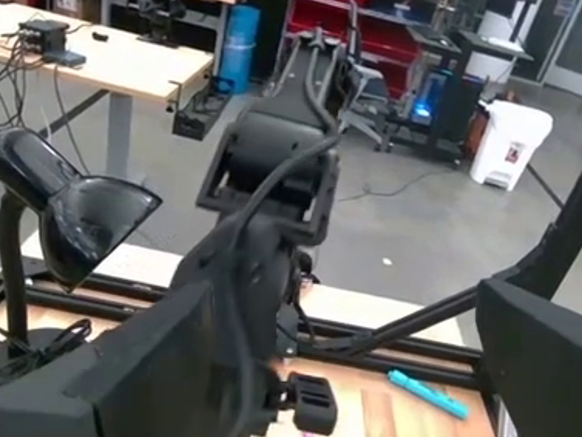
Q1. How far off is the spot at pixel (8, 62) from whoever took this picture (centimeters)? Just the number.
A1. 176

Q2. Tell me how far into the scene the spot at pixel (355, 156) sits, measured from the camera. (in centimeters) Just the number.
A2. 384

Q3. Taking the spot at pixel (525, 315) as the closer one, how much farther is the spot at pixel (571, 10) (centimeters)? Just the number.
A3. 456

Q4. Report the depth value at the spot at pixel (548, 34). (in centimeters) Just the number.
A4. 481

